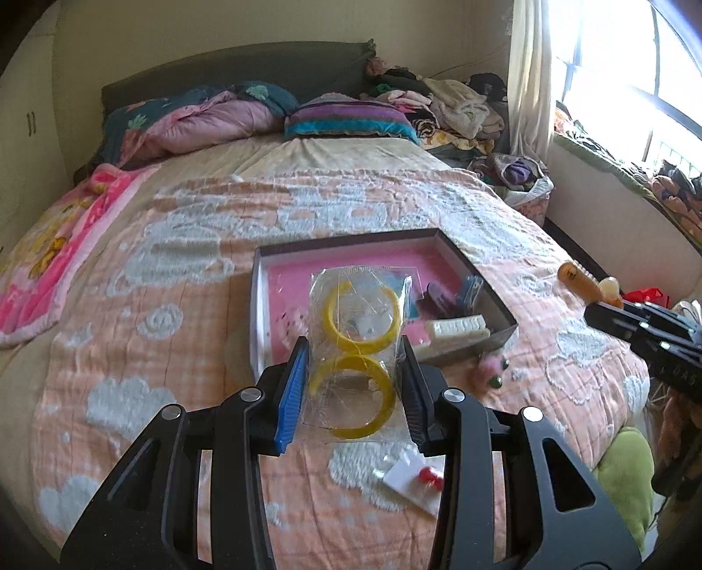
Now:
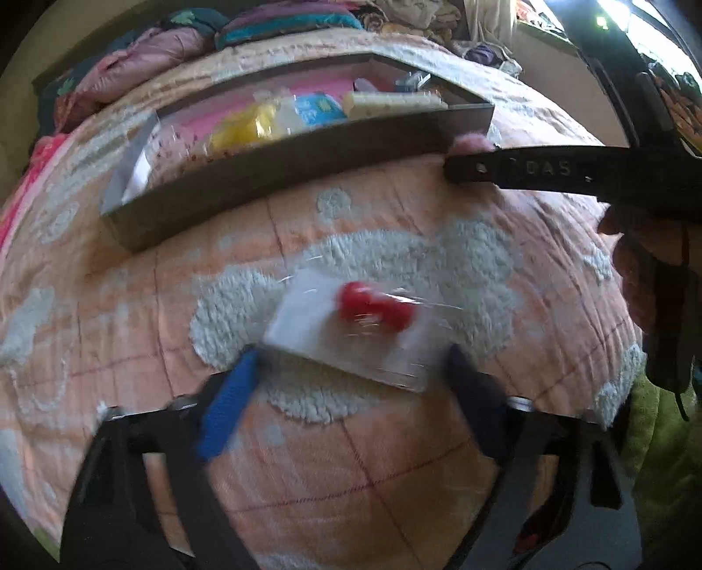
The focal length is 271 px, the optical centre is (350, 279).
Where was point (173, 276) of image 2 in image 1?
[313, 431]
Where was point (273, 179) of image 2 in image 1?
hidden
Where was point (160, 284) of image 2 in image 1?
[305, 435]
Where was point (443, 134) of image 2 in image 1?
[479, 352]
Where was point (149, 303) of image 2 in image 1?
[297, 445]
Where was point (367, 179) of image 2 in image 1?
hidden
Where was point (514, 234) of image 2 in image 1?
hidden
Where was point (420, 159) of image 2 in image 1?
[462, 365]
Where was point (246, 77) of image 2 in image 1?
[339, 238]
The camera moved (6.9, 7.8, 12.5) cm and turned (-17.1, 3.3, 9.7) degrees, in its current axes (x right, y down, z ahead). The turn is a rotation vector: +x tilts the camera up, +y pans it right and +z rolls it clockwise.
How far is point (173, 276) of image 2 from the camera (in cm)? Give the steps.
Match in image 1: (313, 431)
Lens distortion: too large to triangulate
Depth by eye ≈ 12.8 cm
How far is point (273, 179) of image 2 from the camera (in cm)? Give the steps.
Match in image 1: hidden, so can't triangulate
Depth by eye ≈ 15.0 cm
